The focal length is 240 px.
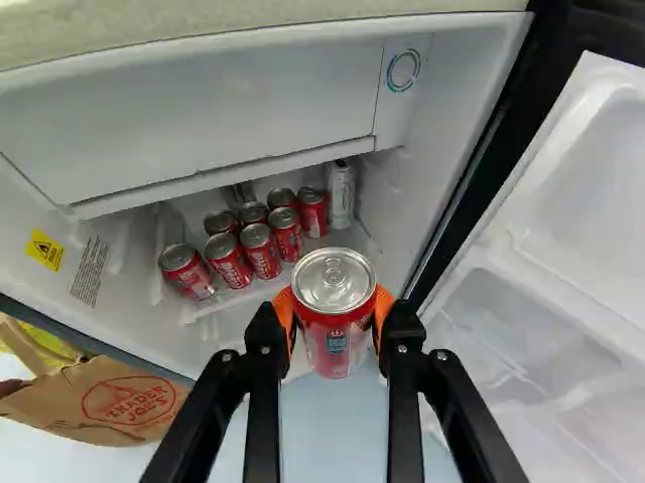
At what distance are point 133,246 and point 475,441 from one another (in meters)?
0.42

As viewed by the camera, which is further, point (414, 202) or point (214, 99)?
point (414, 202)

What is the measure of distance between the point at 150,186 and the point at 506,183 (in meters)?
0.35

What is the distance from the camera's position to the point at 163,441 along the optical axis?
0.282ft

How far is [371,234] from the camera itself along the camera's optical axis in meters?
0.51

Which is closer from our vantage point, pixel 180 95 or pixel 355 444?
pixel 180 95

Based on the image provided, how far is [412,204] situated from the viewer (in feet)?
1.16

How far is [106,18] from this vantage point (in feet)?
0.31

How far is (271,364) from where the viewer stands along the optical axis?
0.12 m

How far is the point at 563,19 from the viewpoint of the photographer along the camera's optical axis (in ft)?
0.48

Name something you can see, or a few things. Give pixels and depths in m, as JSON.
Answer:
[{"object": "red can", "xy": [335, 337], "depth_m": 0.150}, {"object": "silver-white can", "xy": [343, 193], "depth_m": 0.466}]

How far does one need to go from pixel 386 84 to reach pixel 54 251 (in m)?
0.36

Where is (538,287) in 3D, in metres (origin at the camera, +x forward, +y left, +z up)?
(0.198, -0.171, -0.030)

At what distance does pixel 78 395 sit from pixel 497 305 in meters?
0.77

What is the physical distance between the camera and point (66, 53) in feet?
0.32

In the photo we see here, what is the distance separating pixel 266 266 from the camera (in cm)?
43.2

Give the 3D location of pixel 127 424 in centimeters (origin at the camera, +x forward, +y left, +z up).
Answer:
(56.7, 49.6, -42.0)

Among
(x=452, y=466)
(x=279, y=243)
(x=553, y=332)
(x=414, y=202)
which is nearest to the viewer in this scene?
(x=553, y=332)
